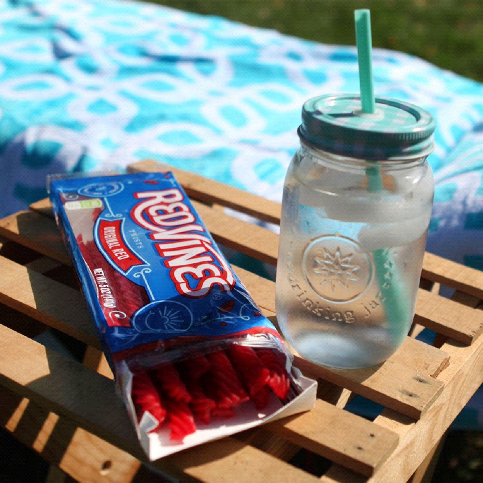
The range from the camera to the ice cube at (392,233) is 52.4 cm.
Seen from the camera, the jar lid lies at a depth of 48.9 cm.
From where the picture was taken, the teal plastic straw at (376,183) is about 51.3 cm away.
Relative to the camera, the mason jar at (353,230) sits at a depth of 52.3 cm.
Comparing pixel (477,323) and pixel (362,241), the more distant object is pixel (477,323).
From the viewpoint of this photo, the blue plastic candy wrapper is 55.4 cm away.
